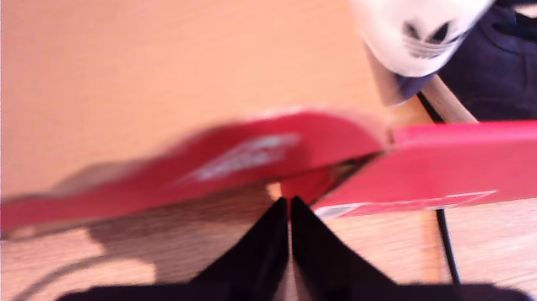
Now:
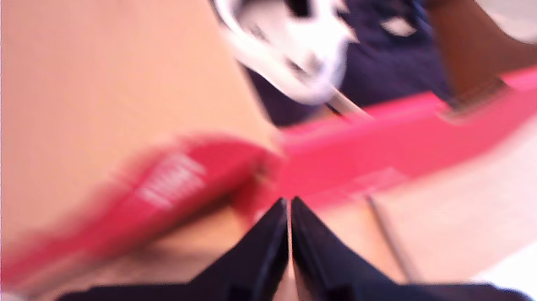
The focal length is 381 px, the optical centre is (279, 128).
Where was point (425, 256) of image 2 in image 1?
hidden
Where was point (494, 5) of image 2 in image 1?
out of view
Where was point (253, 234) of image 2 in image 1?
on the gripper
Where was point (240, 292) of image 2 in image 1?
on the gripper
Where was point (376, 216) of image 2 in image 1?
[445, 234]
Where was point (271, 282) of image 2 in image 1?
on the gripper
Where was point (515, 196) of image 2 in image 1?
out of view
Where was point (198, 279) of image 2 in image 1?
on the gripper
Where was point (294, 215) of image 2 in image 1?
on the gripper
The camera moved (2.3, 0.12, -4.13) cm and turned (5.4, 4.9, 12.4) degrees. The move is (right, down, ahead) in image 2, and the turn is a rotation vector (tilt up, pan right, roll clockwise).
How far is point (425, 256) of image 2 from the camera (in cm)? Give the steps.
Same point in image 1: hidden, so can't triangulate
Depth ≈ 25.7 cm
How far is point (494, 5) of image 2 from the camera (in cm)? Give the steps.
Same point in image 1: out of view, so can't triangulate
Depth ≈ 46.0 cm
